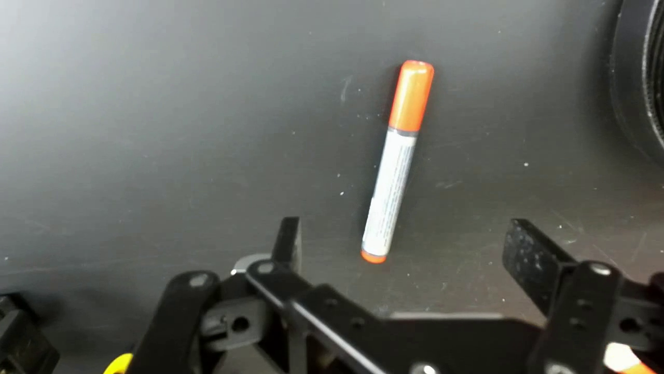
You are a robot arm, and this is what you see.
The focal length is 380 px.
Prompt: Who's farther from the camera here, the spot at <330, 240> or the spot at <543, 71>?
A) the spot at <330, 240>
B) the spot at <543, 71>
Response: A) the spot at <330, 240>

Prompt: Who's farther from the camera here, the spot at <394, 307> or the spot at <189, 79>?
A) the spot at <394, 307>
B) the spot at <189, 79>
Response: A) the spot at <394, 307>

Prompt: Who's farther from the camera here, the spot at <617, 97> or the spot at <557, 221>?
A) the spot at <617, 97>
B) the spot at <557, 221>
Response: B) the spot at <557, 221>

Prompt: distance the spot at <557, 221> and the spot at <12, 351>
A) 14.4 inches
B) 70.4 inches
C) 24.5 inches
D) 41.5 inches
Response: A) 14.4 inches

